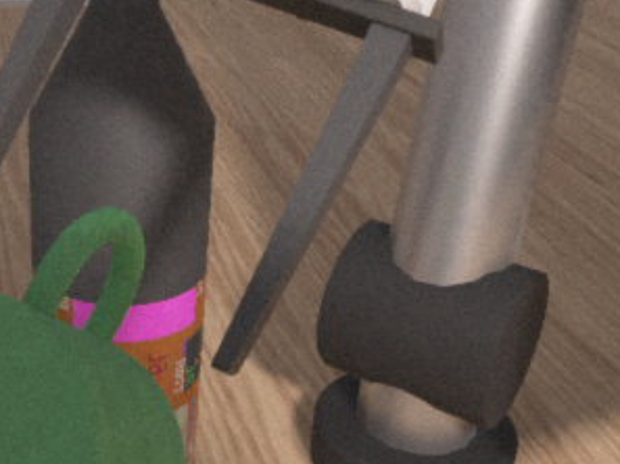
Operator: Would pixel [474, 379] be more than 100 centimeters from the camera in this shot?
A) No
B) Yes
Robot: A
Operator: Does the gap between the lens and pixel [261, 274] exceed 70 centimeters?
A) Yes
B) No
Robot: B
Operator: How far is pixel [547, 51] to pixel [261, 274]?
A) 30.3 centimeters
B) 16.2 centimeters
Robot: A
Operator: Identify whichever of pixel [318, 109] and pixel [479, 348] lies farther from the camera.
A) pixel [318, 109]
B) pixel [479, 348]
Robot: A
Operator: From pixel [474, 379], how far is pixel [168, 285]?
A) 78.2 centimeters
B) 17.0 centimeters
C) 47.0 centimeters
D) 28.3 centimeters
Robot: B
